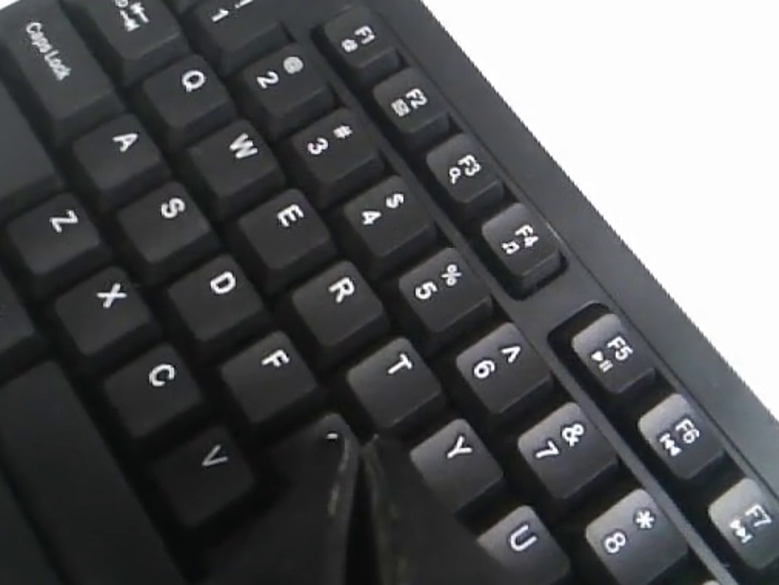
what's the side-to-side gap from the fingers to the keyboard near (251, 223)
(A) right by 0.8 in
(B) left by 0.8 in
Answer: (B)
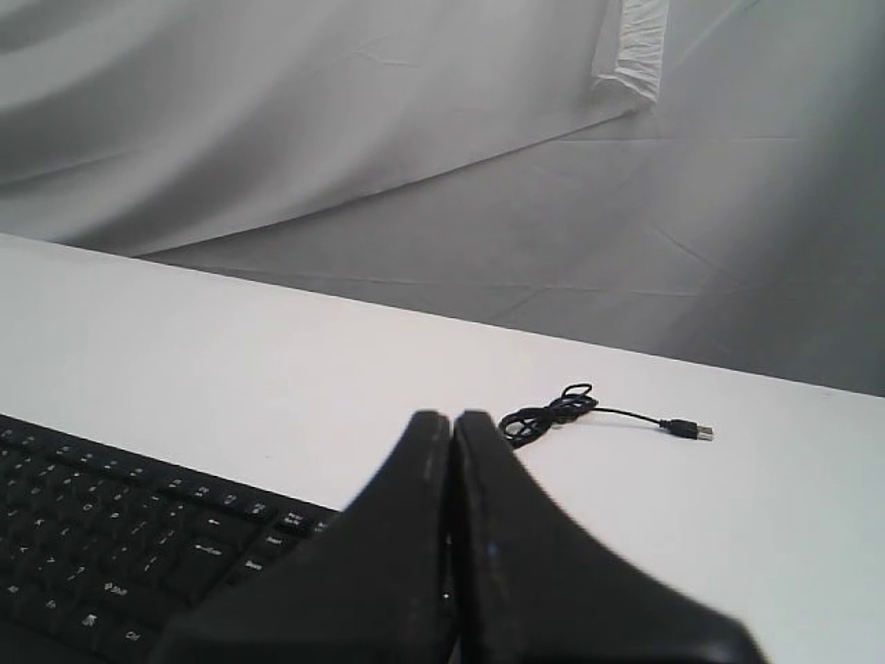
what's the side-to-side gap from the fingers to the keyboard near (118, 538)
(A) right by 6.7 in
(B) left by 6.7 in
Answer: (B)
